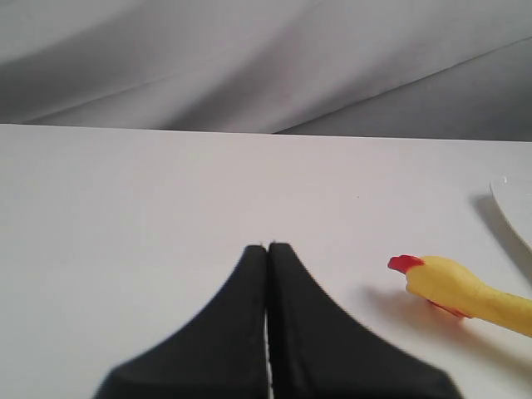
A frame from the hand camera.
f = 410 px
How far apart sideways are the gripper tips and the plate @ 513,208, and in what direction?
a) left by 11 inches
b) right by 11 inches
b
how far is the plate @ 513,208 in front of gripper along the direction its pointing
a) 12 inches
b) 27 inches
a
